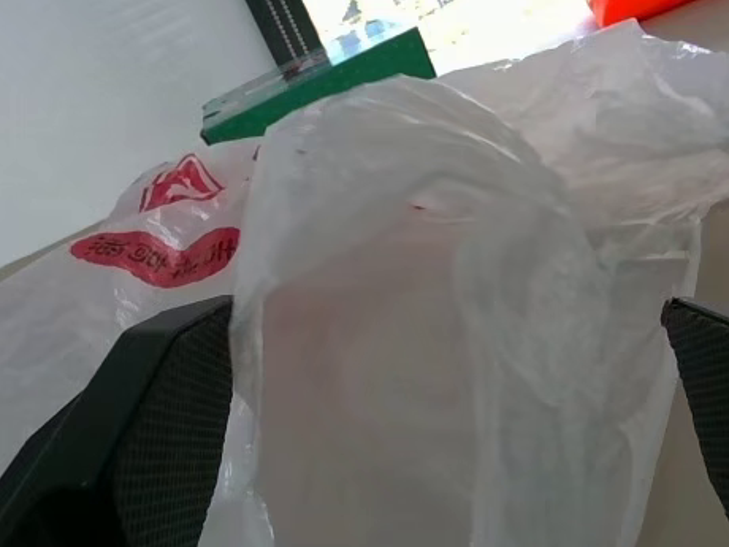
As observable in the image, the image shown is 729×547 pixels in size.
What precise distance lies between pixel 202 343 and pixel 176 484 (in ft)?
0.06

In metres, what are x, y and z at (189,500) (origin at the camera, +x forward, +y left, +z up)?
(0.077, 0.021, -0.028)

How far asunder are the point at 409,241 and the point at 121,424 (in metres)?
0.07

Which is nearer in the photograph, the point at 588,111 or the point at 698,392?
the point at 698,392

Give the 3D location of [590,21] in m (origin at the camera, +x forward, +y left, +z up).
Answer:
(0.492, -0.181, 0.202)

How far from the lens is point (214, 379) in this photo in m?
0.09

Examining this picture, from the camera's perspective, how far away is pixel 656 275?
178 millimetres

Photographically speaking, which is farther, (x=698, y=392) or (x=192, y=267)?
(x=192, y=267)

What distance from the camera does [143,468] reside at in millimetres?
66

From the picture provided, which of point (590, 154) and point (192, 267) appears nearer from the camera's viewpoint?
point (192, 267)

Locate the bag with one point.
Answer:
(425, 355)

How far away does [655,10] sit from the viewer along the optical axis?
43.7cm

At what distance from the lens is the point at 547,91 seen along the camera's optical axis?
0.804 ft

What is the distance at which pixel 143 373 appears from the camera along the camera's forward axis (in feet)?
0.23

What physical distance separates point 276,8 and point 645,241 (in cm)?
66.5

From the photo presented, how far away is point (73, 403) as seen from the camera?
0.221 ft

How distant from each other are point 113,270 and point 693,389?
0.424 ft

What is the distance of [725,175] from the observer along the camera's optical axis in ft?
0.69
